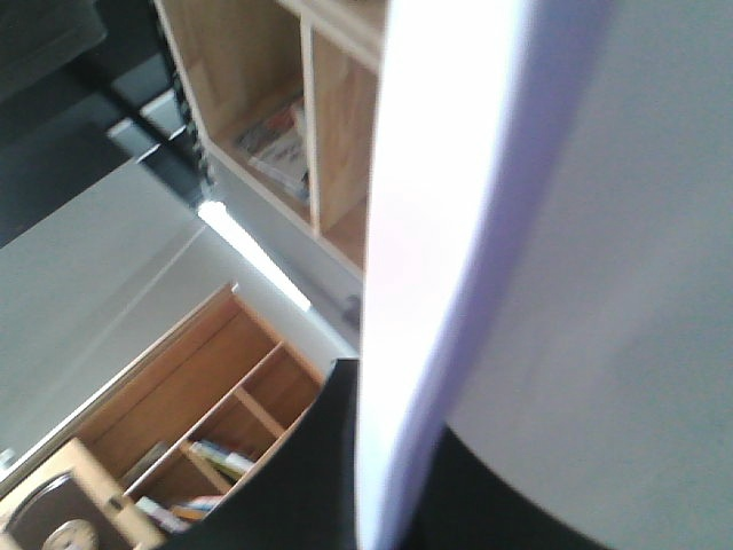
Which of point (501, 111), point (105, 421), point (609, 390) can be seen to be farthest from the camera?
point (105, 421)

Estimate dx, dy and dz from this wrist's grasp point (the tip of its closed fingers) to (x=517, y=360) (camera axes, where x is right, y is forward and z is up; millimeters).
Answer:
(153, 453, -75)

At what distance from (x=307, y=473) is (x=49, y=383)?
230.3cm

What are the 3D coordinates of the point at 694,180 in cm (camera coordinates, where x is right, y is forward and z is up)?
(22.3, 38.7, 5.1)

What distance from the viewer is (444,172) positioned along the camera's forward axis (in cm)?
8.4

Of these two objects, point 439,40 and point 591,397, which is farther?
point 591,397

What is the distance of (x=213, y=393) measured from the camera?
1.853m

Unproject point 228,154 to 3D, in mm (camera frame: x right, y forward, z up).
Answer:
(-273, 1139, 204)

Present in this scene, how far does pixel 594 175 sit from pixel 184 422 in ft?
5.441

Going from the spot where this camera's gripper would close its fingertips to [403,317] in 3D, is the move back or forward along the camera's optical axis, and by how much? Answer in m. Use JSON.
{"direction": "back", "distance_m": 0.033}

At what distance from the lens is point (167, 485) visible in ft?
5.437

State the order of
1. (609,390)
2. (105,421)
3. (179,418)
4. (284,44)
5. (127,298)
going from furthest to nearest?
(127,298), (179,418), (105,421), (284,44), (609,390)

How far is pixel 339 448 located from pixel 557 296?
0.451m

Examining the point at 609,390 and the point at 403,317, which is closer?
the point at 403,317

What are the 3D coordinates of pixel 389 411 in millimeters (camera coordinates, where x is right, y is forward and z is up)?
(4, 96, -27)

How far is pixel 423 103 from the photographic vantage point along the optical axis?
0.091 m

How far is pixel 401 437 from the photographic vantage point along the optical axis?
3.43 inches

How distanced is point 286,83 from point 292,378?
41.72 inches

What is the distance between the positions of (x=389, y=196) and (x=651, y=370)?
1.303ft

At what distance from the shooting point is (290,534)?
0.060 m

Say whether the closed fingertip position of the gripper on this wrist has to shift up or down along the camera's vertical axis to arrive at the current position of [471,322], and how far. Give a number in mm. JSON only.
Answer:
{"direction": "up", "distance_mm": 21}

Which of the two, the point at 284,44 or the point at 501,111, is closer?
the point at 501,111

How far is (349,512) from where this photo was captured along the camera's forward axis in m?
0.066

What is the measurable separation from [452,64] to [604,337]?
1.441ft

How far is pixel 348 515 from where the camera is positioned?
0.065m

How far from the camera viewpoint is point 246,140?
3.779ft

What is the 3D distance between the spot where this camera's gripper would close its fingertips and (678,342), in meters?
0.364
